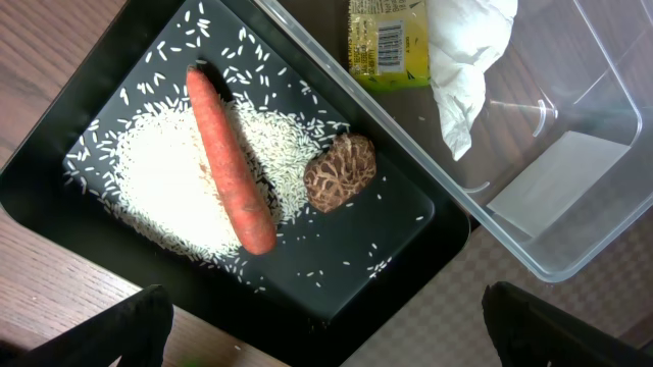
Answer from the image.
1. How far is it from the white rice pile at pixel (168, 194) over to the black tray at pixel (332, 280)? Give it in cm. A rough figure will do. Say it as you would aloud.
Fifteen centimetres
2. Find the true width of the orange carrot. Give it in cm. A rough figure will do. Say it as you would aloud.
Two centimetres
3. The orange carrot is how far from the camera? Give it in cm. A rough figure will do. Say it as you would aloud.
Twenty-three centimetres
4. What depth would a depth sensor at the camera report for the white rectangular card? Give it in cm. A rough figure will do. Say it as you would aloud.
Twenty-six centimetres
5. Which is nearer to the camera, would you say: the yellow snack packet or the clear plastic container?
The yellow snack packet
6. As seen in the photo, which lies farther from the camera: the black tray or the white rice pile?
The black tray
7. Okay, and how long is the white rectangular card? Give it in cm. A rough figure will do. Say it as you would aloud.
Nine centimetres
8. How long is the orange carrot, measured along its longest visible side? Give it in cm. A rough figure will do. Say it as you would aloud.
Thirteen centimetres
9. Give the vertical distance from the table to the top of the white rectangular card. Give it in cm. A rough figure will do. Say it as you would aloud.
Six centimetres
